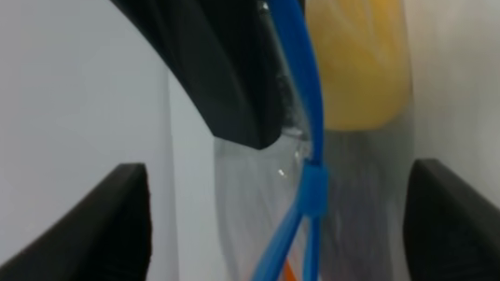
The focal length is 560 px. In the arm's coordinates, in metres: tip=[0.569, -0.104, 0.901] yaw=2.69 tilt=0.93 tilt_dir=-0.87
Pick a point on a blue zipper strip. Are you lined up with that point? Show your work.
Blue zipper strip: pixel (298, 70)
Where the gripper would land if lowered straight down: (281, 201)
Gap right in the image ≈ 0.005 m
Gap up in the image ≈ 0.028 m
Image right, in the arm's axes = (cos(yaw), sin(yaw)) = (cos(2.69), sin(2.69)) = (-0.900, 0.436)
Image up, in the arm's axes = (-sin(yaw), cos(yaw)) = (-0.436, -0.900)
Move = gap right × image right + gap up × image up = 0.005 × (-0.900, 0.436) + 0.028 × (-0.436, -0.900) = (-0.017, -0.023) m
Target = tip + move = (0.569, -0.104) + (-0.017, -0.023) = (0.552, -0.127) m
Distance to move = √((-0.017)² + (-0.023)²) = 0.029 m
Lined up (within 0.02 m)? 0.029 ≥ 0.02, so no
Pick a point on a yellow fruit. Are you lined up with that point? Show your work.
Yellow fruit: pixel (362, 50)
Where the gripper would land if lowered straight down: (281, 201)
Gap right in the image ≈ -0.065 m (measured in the arm's xy plane; from this camera angle, the point appears right of the landing spot)
Gap up in the image ≈ 0.026 m
Image right, in the arm's axes = (cos(yaw), sin(yaw)) = (cos(2.69), sin(2.69)) = (-0.900, 0.436)
Image up, in the arm's axes = (-sin(yaw), cos(yaw)) = (-0.436, -0.900)
Move = gap right × image right + gap up × image up = -0.065 × (-0.900, 0.436) + 0.026 × (-0.436, -0.900) = (0.047, -0.052) m
Target = tip + move = (0.569, -0.104) + (0.047, -0.052) = (0.616, -0.156) m
Distance to move = √(0.047² + (-0.052)²) = 0.070 m
Lined up (within 0.02 m)? 0.070 ≥ 0.02, so no
